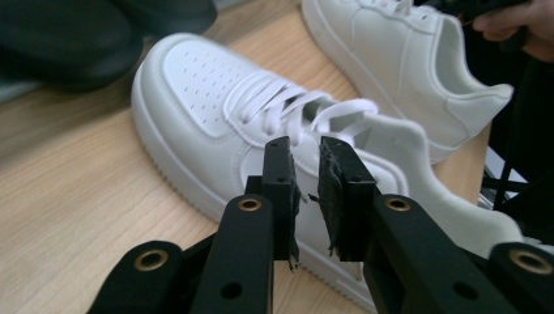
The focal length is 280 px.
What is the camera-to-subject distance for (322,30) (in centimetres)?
34.5

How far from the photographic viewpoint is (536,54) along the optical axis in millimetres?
342

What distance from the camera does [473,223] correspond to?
179 mm

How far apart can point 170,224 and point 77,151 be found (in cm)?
7.9

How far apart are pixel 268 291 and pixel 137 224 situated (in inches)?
6.19

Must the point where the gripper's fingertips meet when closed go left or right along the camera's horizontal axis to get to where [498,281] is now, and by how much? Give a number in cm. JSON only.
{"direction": "right", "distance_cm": 3.7}

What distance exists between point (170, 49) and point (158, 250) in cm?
16.1

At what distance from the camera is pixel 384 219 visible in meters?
0.070

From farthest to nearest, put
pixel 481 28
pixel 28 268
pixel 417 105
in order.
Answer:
pixel 481 28 → pixel 417 105 → pixel 28 268

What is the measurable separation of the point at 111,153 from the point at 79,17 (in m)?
0.097

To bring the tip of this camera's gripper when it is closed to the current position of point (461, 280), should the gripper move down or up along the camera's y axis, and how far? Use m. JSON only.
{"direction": "down", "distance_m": 0.021}

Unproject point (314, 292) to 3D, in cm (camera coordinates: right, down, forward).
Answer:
(2.7, 9.7, 20.3)

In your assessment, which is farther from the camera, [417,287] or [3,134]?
[3,134]

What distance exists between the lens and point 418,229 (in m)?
0.065

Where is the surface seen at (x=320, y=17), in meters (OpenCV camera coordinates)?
(0.053, -0.168, 0.342)

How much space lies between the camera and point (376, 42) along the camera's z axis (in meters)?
0.296

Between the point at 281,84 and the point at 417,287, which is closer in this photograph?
the point at 417,287

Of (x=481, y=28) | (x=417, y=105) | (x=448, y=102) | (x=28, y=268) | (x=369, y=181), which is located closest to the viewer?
(x=369, y=181)

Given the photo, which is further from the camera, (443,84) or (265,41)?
(265,41)

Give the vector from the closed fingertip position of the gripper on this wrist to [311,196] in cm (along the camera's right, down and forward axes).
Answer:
(0.9, 2.0, 4.6)

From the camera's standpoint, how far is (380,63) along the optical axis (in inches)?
11.76

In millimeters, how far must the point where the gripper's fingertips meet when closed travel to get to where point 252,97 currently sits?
79

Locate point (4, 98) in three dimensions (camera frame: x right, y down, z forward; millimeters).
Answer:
(-177, -38, 183)

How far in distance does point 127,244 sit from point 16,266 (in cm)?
5.2

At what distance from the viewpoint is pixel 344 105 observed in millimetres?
169

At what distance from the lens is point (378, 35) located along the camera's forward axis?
293mm
